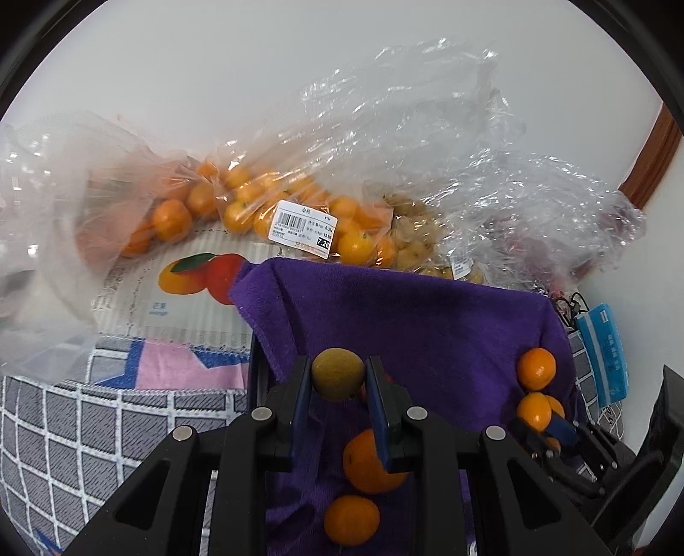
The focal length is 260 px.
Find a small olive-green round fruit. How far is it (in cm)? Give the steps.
Location: (338, 373)
Edge pixels: (338, 347), (338, 401)
Span in pixels = 401 - 347 = 54 px
Real span: about 2.5 cm
Depth = focal length * real span / span in pixels = 260 * 2.5 / 54 = 12.0 cm
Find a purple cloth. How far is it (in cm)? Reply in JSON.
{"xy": [428, 325], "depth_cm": 21.6}
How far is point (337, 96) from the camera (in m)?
0.153
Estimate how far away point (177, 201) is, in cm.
19.3
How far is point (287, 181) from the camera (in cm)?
20.5
